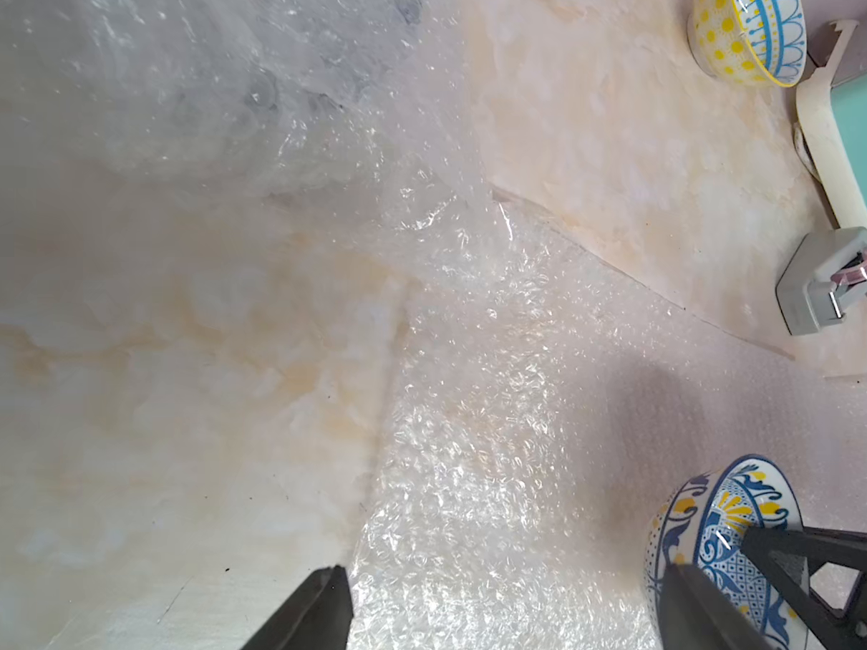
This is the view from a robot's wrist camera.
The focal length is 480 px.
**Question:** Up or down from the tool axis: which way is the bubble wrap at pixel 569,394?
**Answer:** down

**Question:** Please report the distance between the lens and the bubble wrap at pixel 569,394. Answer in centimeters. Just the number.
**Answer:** 28.1

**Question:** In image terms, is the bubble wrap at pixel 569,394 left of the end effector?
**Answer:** No

